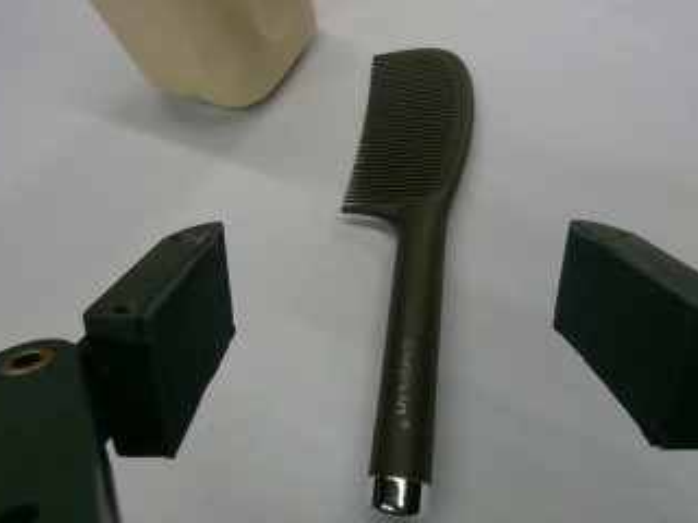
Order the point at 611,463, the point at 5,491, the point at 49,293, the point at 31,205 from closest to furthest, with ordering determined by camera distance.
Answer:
the point at 5,491, the point at 611,463, the point at 49,293, the point at 31,205

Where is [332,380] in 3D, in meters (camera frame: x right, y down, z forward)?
(-0.006, 0.043, 0.173)

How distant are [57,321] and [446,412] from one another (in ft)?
0.56

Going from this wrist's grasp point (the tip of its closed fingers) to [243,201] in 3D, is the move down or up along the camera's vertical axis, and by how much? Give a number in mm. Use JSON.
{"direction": "up", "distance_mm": 35}

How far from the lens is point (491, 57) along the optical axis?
0.24 m

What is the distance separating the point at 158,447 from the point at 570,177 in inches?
7.18

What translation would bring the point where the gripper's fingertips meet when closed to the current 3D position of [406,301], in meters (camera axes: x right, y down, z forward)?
(0.009, 0.008, 0.054)

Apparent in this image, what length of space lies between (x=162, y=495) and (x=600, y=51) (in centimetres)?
26.9

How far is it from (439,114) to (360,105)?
43mm

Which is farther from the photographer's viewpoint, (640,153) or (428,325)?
(640,153)

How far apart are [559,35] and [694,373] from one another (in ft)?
0.72

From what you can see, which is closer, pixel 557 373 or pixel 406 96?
pixel 557 373

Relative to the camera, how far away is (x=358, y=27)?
27.2 centimetres

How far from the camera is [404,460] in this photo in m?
0.14

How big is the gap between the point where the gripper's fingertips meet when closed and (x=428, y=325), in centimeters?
5.3

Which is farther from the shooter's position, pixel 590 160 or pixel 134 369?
pixel 590 160

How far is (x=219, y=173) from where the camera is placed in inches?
9.30

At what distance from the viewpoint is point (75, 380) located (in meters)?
0.07

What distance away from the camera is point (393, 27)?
266mm

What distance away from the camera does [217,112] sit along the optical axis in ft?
0.85

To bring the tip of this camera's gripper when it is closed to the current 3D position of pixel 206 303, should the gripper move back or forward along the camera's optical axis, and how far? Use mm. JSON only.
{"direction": "back", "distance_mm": 24}

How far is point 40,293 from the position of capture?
222 millimetres

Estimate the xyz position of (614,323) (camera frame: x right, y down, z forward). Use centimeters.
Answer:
(4.8, 1.1, 8.4)

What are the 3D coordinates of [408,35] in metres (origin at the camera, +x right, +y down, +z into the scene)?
(0.033, -0.125, 0.260)

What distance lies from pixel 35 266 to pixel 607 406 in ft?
0.82

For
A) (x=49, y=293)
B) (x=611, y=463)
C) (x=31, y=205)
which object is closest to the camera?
(x=611, y=463)

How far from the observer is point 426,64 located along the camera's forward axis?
0.783ft
